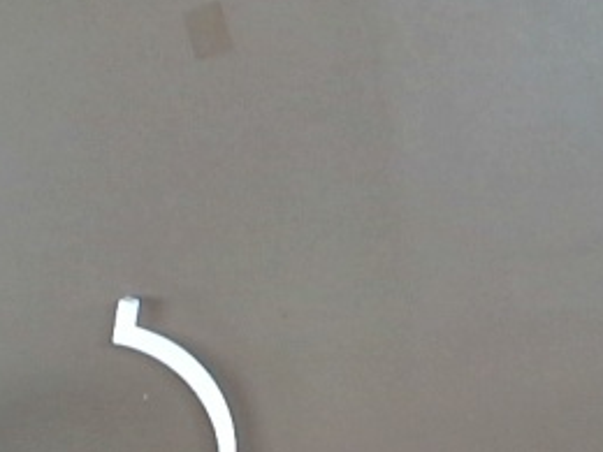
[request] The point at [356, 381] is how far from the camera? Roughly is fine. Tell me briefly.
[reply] From where the picture was taken, the point at [356, 381] is about 55 centimetres away.
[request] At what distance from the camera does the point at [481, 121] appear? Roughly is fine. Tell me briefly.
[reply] The depth of the point at [481, 121] is 54 centimetres.
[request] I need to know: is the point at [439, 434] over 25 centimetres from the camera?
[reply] Yes.
